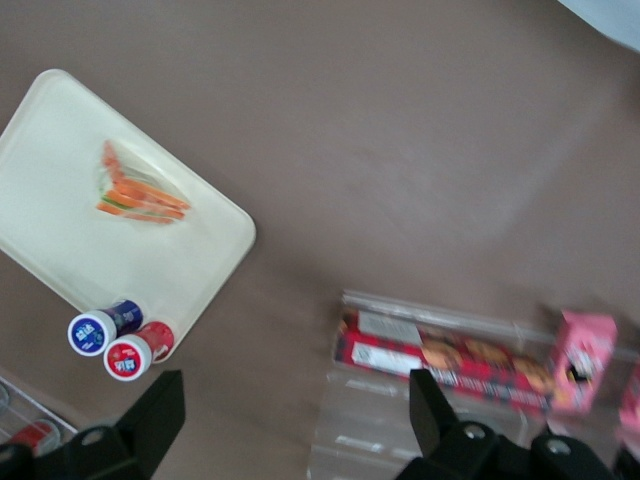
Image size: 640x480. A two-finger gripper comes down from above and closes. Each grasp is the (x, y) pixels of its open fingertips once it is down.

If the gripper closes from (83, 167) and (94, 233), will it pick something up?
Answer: No

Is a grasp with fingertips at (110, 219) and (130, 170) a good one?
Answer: Yes

